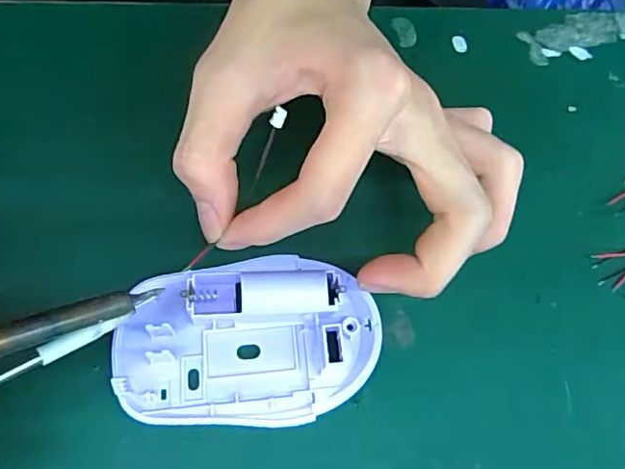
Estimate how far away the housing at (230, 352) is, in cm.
20.4
